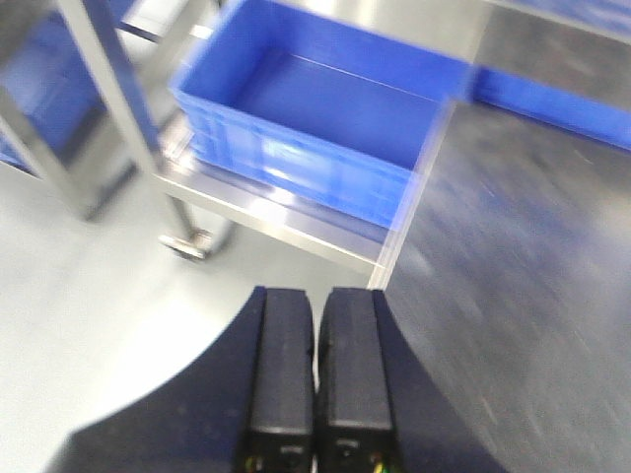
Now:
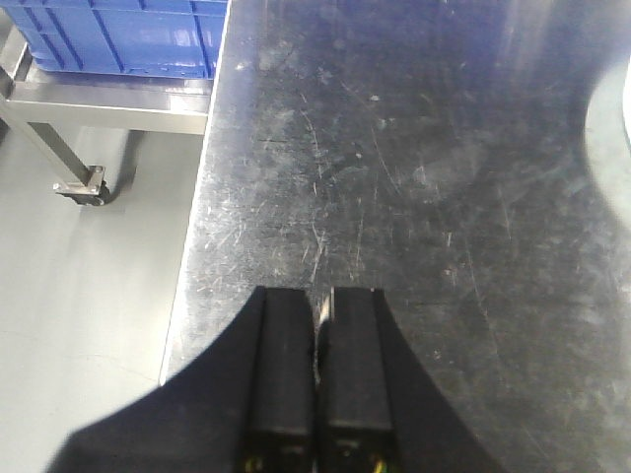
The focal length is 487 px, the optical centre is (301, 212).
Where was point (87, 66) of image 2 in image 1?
[235, 168]
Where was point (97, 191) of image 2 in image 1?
[197, 253]
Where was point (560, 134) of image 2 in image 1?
out of view
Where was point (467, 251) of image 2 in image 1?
out of view
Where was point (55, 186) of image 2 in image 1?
[161, 237]
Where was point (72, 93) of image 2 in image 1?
[213, 186]
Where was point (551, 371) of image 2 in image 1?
out of view
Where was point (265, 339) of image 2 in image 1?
on the gripper
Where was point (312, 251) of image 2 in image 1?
out of view
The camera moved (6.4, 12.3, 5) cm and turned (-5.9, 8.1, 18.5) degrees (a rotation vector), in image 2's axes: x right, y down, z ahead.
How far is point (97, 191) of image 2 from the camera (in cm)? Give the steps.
In image 1: (197, 253)
Lens distortion: small
With the camera's turn undone = (197, 253) rotated by (5.9, -8.1, -18.5) degrees = (136, 247)
Parallax in y = 247 - 191 = 56 px
Pixels from centre = 247 - 212 = 35 px
Depth = (focal length × move down - pixels from centre × move ahead) / parallax = (487 × 12.3 - 35 × 5) / 56 = (5990.1 - 175) / 56 = 5815.1 / 56 = 103.8 cm
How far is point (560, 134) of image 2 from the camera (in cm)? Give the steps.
In image 1: out of view, so can't triangulate
Depth by eye ≈ 27.5 cm
